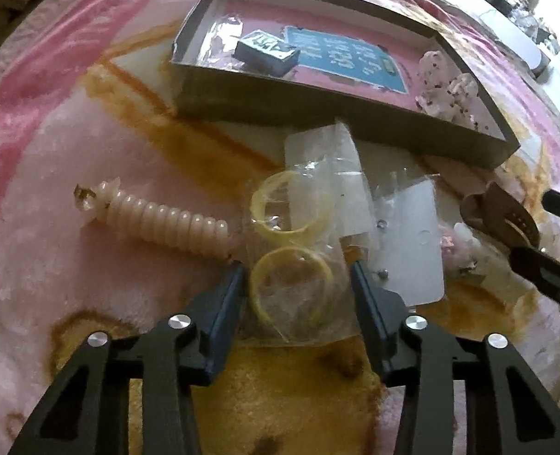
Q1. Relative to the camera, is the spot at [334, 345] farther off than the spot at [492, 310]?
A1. No

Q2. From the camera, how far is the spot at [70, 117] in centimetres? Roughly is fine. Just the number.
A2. 14

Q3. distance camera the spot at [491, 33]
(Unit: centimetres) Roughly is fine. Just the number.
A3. 59

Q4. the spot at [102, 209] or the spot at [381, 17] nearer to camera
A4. spot at [102, 209]

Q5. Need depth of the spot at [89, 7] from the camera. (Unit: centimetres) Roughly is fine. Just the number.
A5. 20

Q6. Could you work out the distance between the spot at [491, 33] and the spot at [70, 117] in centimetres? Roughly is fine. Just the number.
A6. 113

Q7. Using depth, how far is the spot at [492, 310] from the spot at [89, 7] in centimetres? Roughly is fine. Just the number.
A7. 49

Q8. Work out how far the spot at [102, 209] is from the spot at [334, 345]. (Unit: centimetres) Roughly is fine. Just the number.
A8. 12

